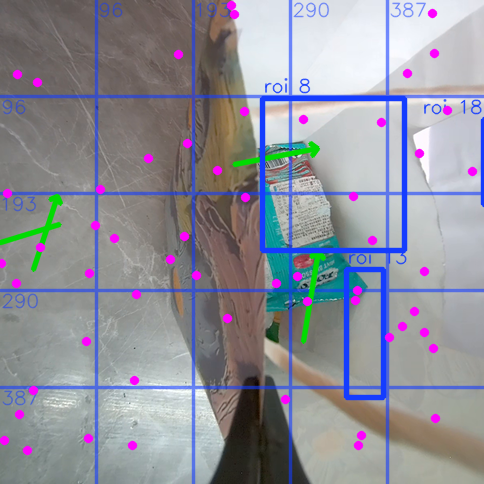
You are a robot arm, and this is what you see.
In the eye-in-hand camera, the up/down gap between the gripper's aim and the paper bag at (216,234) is 4.1cm up.
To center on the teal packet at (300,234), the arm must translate right.
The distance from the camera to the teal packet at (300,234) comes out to 26.0cm.
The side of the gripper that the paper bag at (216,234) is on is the left.
